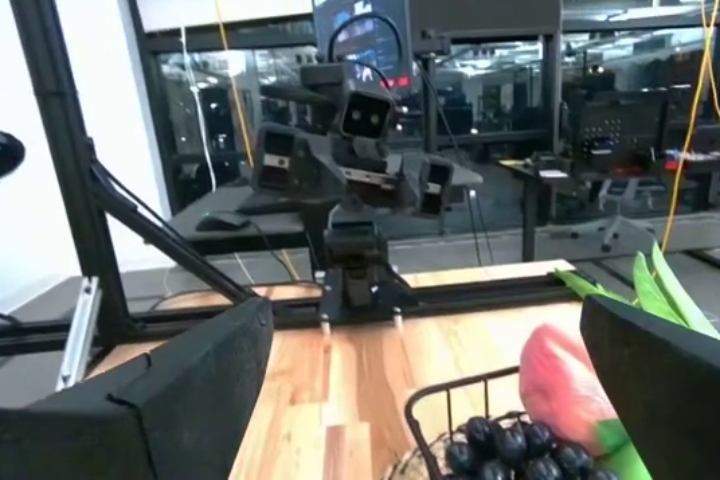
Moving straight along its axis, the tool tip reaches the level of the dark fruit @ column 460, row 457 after 8.5 cm.
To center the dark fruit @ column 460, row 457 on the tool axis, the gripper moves 2.6 cm right and 14.2 cm down.
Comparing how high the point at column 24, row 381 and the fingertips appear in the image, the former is lower.
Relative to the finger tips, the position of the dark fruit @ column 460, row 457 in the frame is lower.
